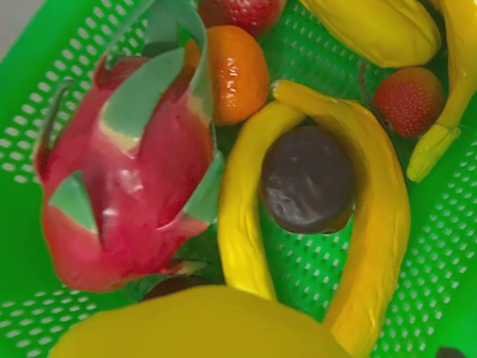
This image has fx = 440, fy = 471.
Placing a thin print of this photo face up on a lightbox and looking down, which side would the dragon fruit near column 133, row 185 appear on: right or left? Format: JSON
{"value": "left"}
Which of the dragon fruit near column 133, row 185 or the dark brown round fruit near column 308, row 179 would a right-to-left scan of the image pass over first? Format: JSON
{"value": "the dark brown round fruit"}
